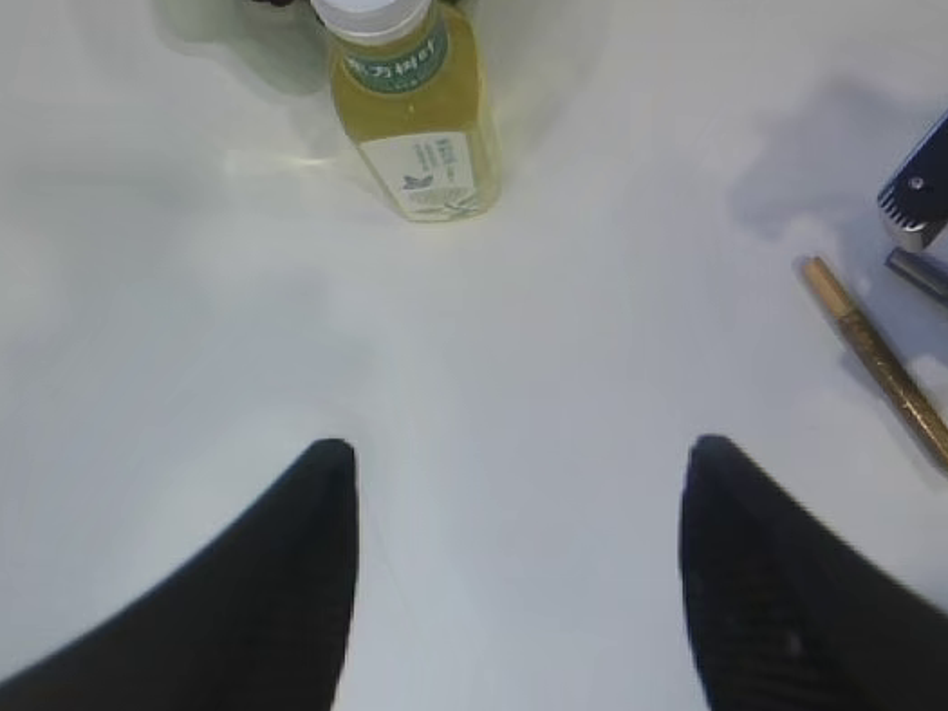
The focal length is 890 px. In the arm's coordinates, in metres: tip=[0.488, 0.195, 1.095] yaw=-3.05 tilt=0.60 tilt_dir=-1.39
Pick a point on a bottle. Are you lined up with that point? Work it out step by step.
Bottle: at (407, 82)
Spot straight below the gripper: (550, 482)
Error right in the image ≈ -0.050 m
Error up in the image ≈ 0.145 m
Image right, in the arm's axes = (cos(yaw), sin(yaw)) = (cos(-3.05), sin(-3.05)) = (-0.996, -0.091)
Image up, in the arm's axes = (-sin(yaw), cos(yaw)) = (0.091, -0.996)
Move = error right × image right + error up × image up = -0.050 × (-0.996, -0.091) + 0.145 × (0.091, -0.996) = (0.063, -0.140) m
Goal = tip + move = (0.488, 0.195) + (0.063, -0.140) = (0.551, 0.055) m
Length of the move = √(0.063² + (-0.140)²) = 0.154 m
Lined up (within 0.02 m)? 0.154 ≥ 0.02, so no
